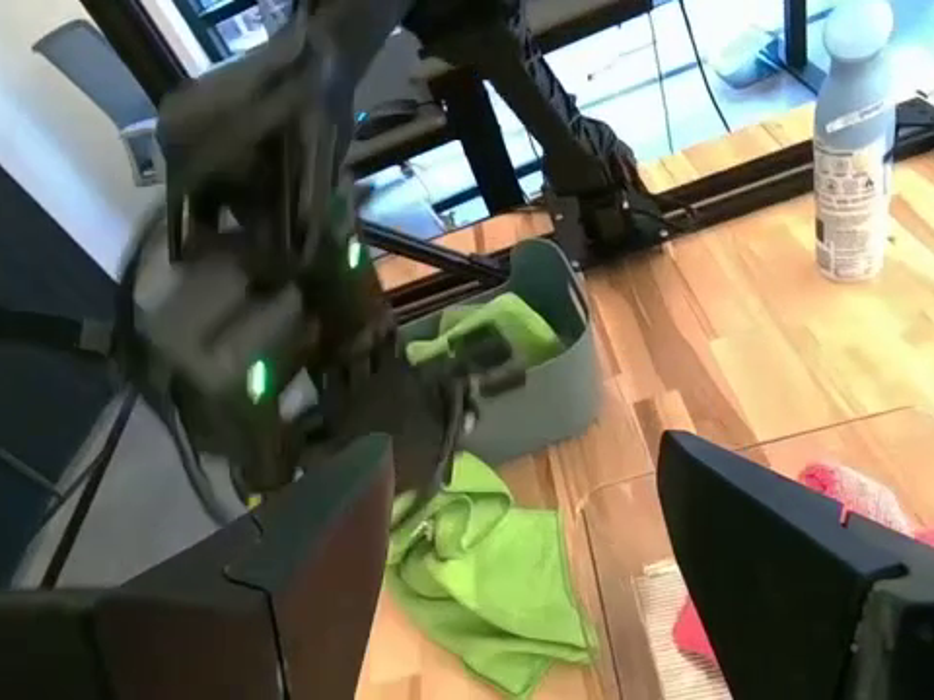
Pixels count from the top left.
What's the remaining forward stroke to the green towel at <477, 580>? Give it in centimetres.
29.7
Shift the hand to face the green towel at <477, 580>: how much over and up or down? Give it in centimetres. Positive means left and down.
(1.0, 28.3)
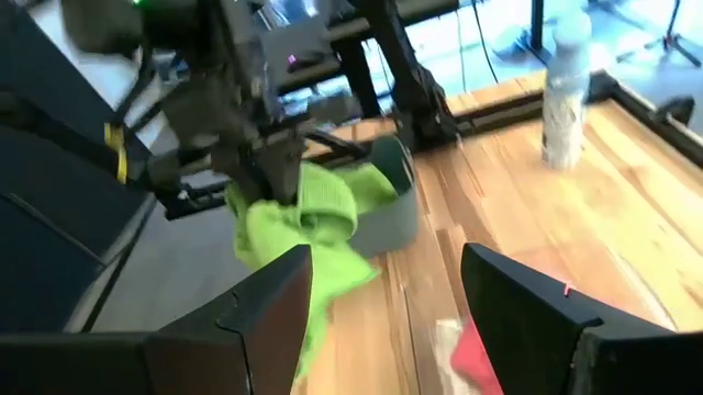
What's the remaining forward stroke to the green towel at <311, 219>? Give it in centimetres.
19.9
